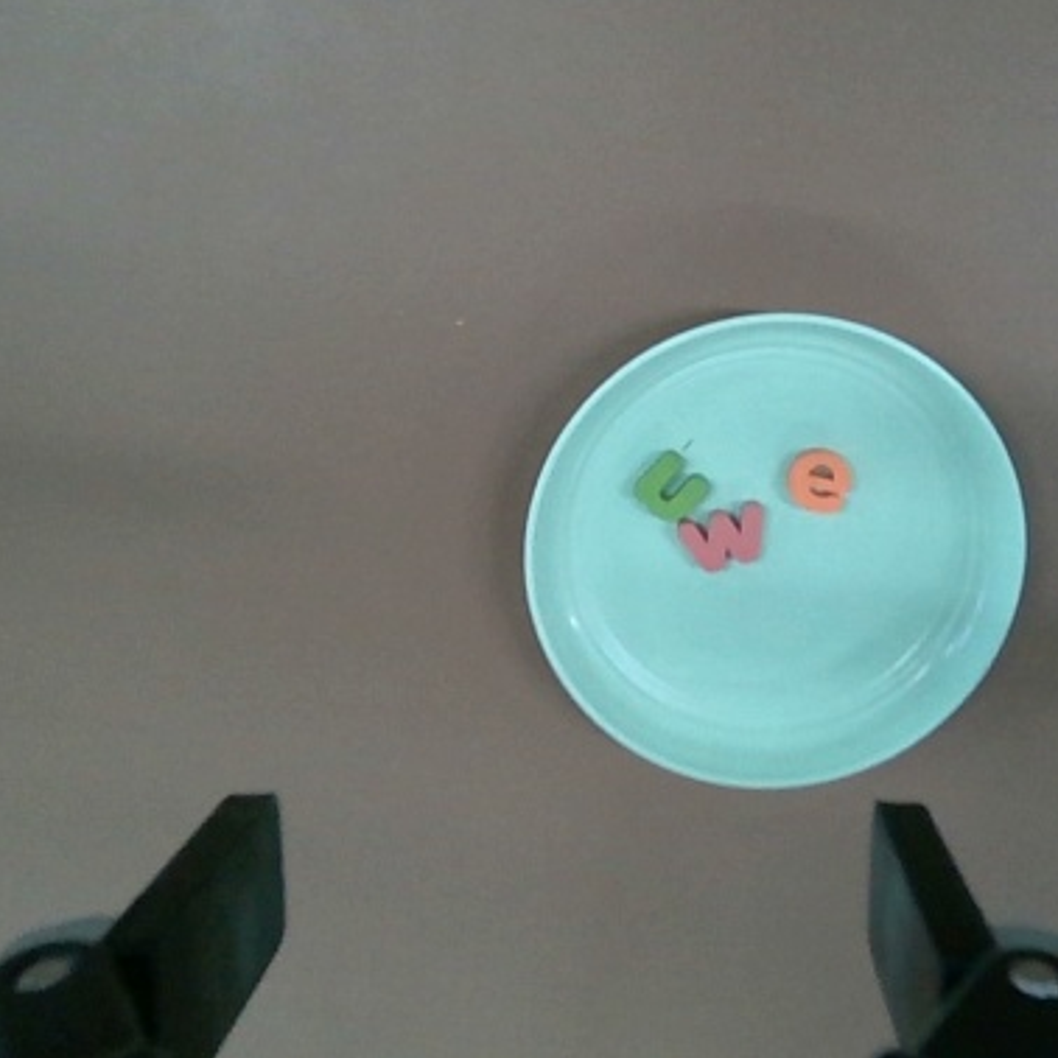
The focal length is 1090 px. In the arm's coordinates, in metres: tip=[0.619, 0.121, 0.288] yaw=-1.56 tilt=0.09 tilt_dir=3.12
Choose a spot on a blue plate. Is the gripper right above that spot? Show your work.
Blue plate: pixel (790, 670)
Going straight down, the gripper lands at: (624, 443)
Gap right in the image ≈ 0.069 m
Gap up in the image ≈ -0.102 m
Image right, in the arm's axes = (cos(yaw), sin(yaw)) = (cos(-1.56), sin(-1.56)) = (0.011, -1.000)
Image up, in the arm's axes = (-sin(yaw), cos(yaw)) = (1.000, 0.011)
Move = gap right × image right + gap up × image up = 0.069 × (0.011, -1.000) + (-0.102) × (1.000, 0.011) = (-0.101, -0.070) m
New position = tip + move = (0.619, 0.121) + (-0.101, -0.070) = (0.518, 0.051) m
Distance to move = √((-0.101)² + (-0.070)²) = 0.123 m
Lined up (within 0.02 m)? 0.123 ≥ 0.02, so no
